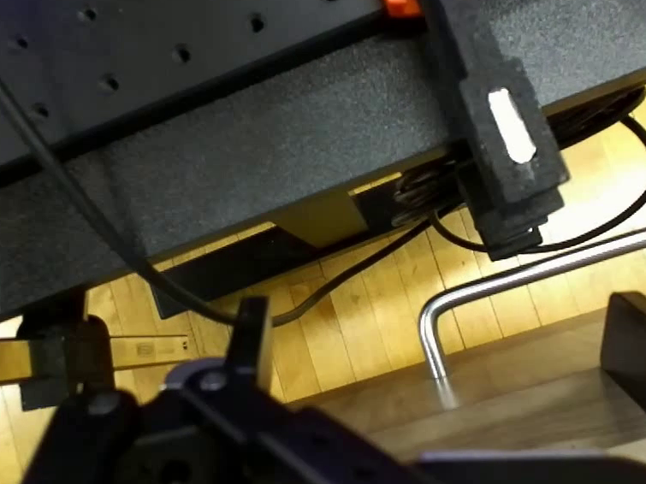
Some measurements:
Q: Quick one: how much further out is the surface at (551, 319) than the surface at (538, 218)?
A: About 754 millimeters
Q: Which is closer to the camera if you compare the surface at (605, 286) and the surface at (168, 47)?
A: The surface at (168, 47)
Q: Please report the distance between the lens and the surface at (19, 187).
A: About 216 millimeters
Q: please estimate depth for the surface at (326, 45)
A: About 199 millimeters
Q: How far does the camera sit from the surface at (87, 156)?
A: About 212 millimeters
